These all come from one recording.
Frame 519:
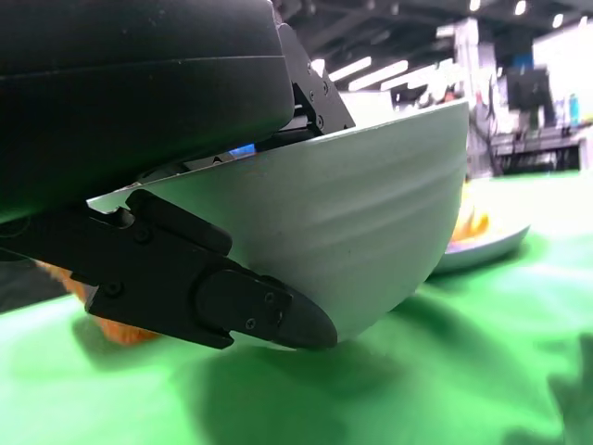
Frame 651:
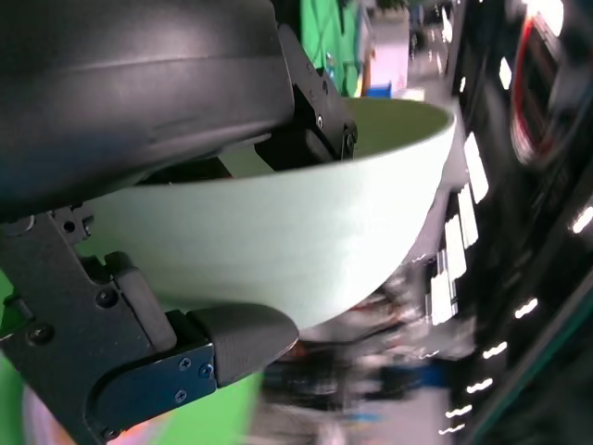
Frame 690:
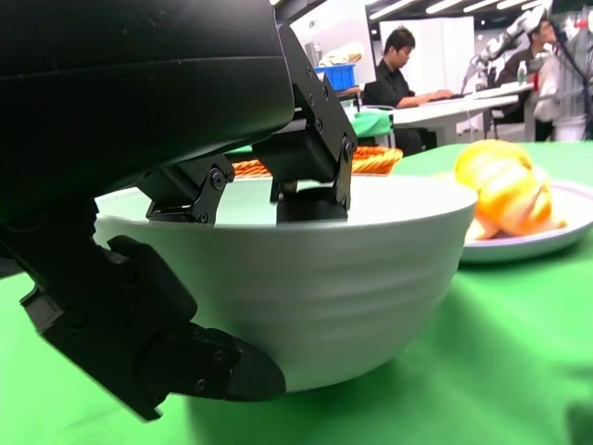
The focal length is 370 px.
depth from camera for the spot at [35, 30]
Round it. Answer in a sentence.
The spot at [35, 30] sits about 4cm away.
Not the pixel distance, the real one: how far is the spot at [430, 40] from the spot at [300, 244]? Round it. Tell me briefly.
Looks like 506cm.
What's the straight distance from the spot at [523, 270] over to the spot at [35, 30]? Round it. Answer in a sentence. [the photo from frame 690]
It's about 31cm.
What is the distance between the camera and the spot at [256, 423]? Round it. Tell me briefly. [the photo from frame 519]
17cm, roughly.
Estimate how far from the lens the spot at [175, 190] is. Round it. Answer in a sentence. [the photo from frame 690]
I'd estimate 12cm.
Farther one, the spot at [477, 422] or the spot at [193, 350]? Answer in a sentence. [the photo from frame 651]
The spot at [477, 422] sits farther back.
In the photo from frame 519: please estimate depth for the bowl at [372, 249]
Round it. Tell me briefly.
Estimated at 15cm.
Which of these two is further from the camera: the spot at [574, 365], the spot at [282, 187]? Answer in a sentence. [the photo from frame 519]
The spot at [574, 365], it's more distant.
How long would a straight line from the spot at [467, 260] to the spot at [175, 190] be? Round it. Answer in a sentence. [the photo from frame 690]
They're about 25cm apart.
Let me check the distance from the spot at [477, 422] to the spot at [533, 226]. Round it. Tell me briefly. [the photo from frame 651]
Straight line: 247cm.
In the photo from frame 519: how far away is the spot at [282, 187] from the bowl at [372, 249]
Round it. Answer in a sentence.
I'd say 5cm.
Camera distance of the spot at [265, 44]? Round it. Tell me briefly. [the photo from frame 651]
About 7cm from the camera.
